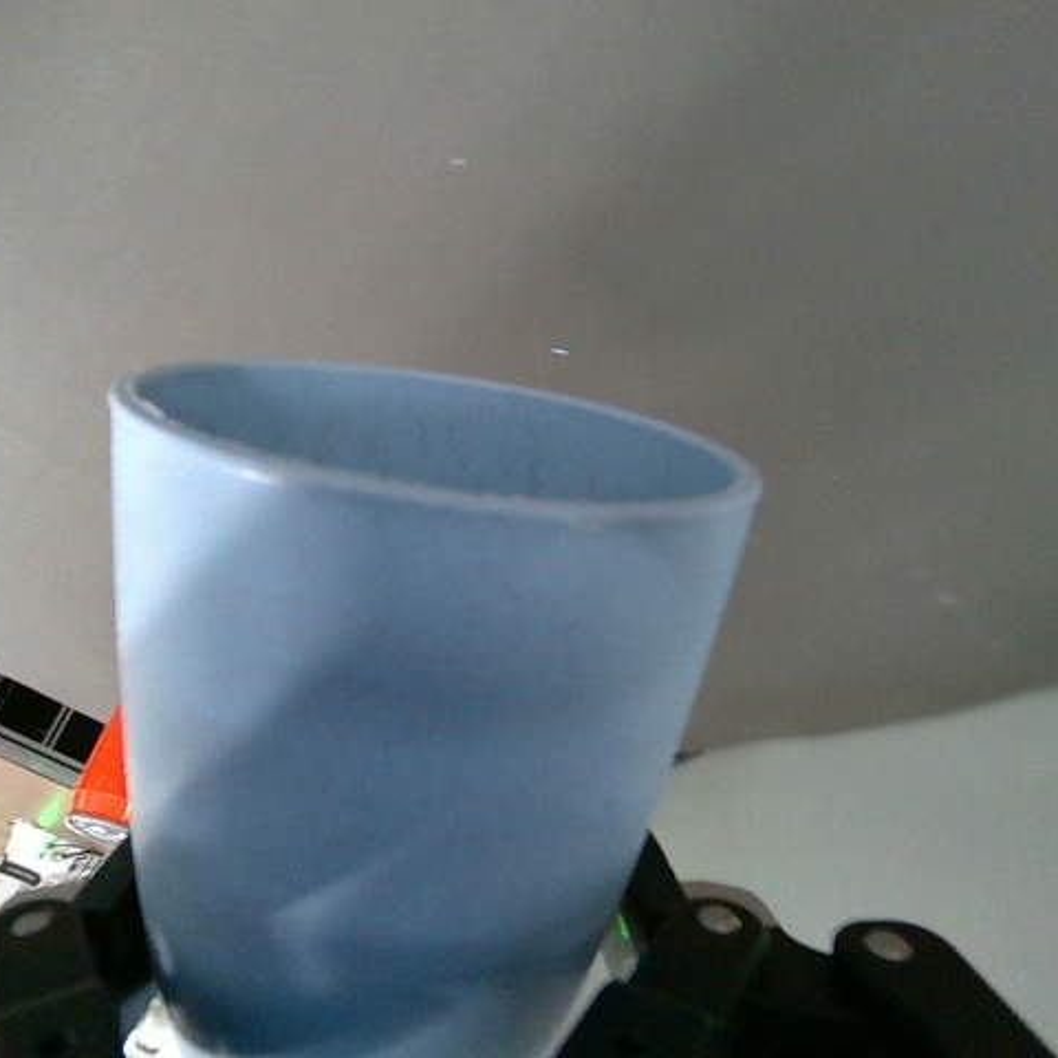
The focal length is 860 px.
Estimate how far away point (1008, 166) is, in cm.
42.5
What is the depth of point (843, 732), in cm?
88.6
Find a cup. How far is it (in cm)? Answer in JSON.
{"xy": [419, 600], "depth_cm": 7.6}
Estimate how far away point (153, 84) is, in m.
0.512
